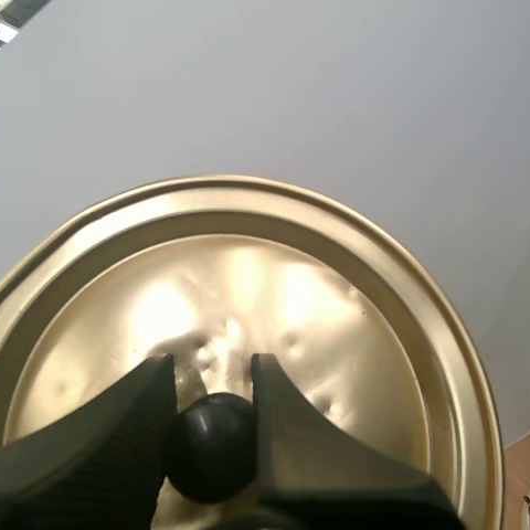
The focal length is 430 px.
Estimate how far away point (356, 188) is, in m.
0.466
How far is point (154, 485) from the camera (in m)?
0.106
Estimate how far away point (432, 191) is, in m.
0.477
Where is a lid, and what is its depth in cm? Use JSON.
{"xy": [211, 271], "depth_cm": 15.1}
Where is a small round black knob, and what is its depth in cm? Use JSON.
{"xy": [211, 442], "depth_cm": 11.2}
